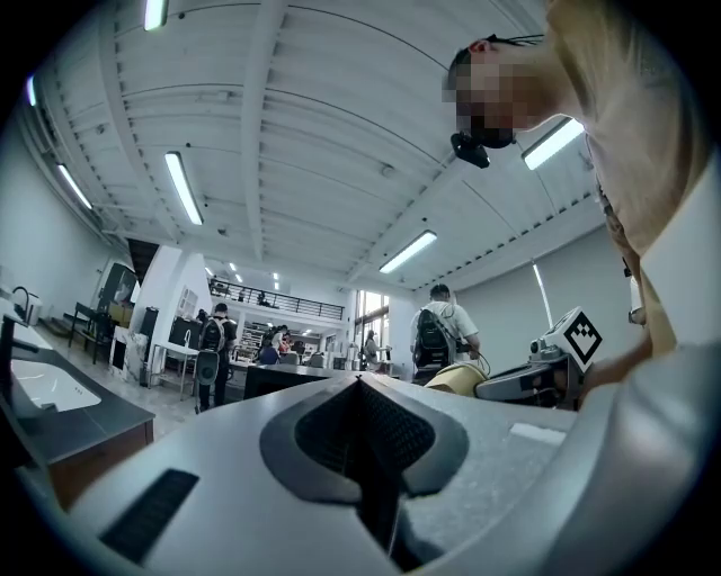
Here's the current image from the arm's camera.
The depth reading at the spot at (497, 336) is 2.60 meters.
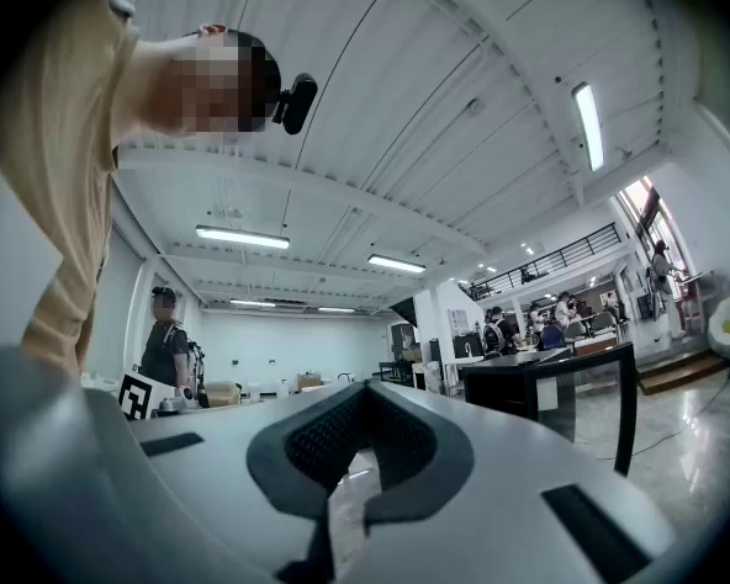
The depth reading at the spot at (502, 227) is 2.70 meters.
